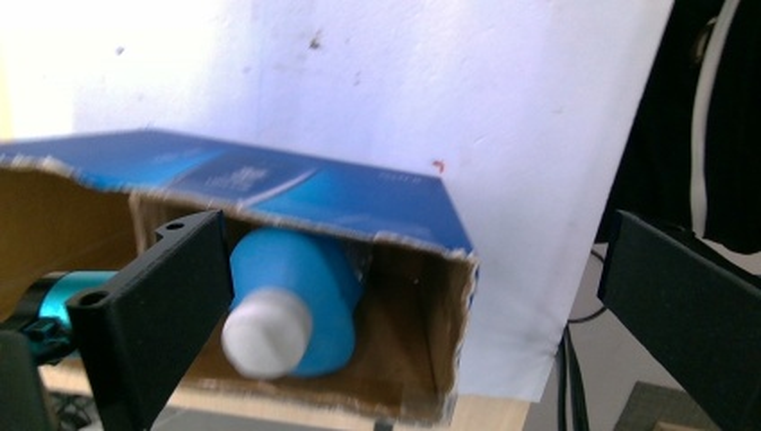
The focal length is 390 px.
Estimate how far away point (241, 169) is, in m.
0.23
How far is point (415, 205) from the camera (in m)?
0.22
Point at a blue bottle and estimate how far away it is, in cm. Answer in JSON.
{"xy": [297, 297], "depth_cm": 16.1}
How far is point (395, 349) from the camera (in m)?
0.24
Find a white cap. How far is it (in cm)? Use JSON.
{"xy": [268, 334], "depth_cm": 14.7}
